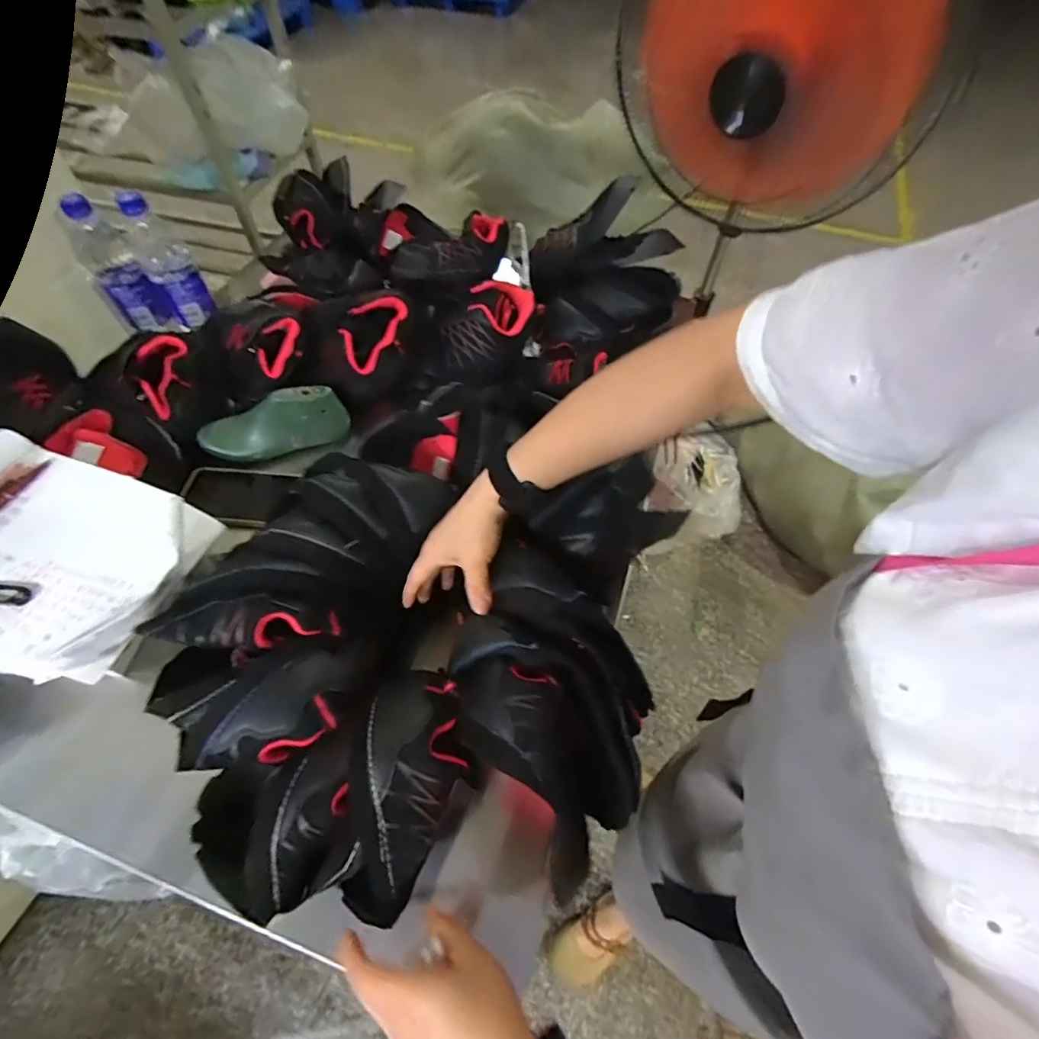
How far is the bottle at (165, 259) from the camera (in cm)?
70.6
